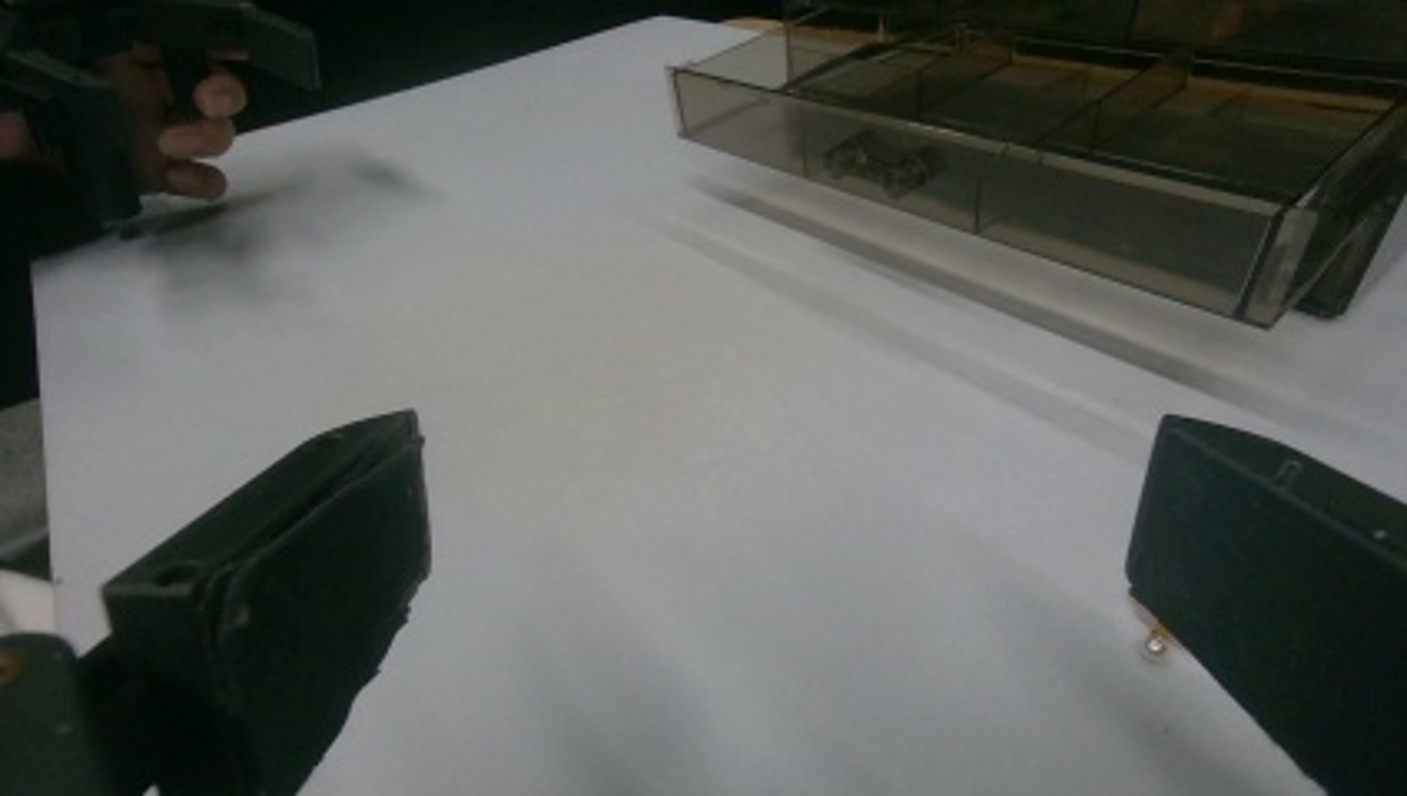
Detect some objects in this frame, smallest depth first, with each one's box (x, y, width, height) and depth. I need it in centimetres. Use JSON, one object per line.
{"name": "small metal part", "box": [1142, 627, 33, 36], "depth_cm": 14.5}
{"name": "transparent plastic drawer", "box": [670, 3, 737, 322], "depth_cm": 15.9}

